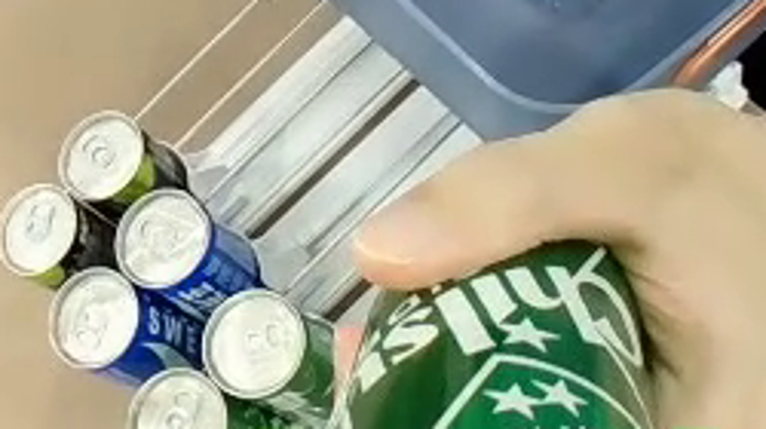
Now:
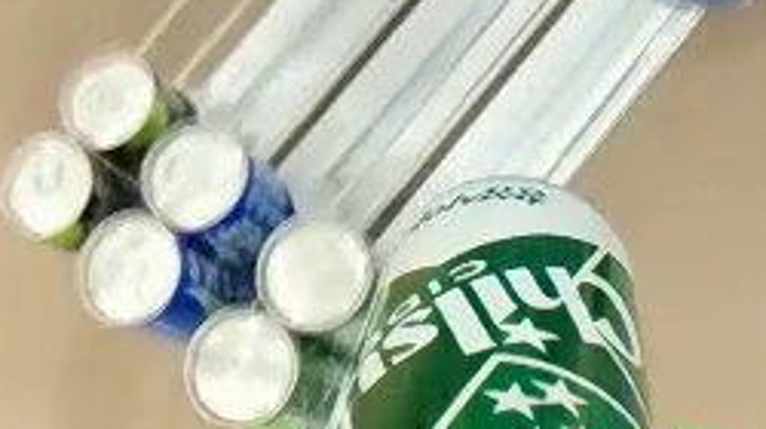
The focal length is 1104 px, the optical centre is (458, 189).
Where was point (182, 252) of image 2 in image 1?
[143, 309]
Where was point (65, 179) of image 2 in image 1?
[54, 225]
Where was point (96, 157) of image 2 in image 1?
[85, 208]
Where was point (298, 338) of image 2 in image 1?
[234, 401]
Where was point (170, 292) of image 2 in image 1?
[125, 345]
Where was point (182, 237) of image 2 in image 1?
[144, 295]
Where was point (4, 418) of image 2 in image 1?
out of view
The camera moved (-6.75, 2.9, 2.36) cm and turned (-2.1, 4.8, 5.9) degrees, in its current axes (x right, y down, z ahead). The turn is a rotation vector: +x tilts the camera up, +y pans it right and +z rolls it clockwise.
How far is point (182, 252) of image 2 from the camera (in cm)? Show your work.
Match in image 1: (143, 309)
Lens distortion: too large to triangulate
Depth ≈ 48.7 cm
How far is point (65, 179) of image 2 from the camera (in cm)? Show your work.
Match in image 1: (54, 225)
Lens distortion: too large to triangulate
Depth ≈ 52.4 cm
